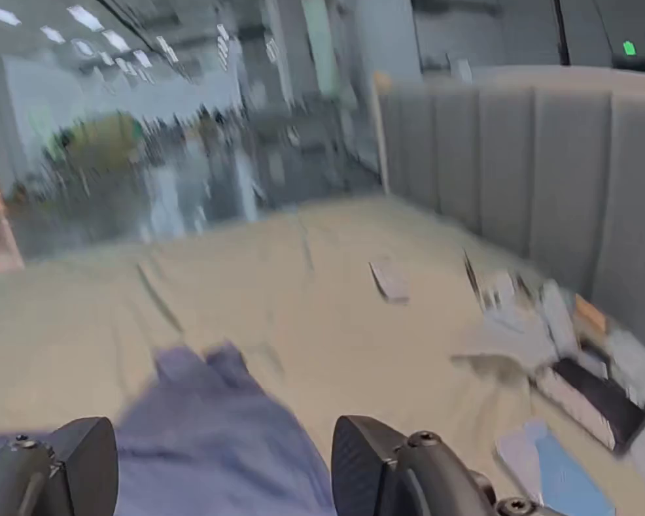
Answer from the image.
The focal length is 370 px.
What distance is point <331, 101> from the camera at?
3606 millimetres
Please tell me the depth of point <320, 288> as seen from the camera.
698 millimetres
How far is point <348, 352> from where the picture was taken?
524 millimetres
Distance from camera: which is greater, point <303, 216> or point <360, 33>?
Point <360, 33>
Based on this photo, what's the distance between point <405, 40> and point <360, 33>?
1044 millimetres
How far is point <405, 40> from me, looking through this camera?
2519 millimetres
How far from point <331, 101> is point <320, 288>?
3339 millimetres
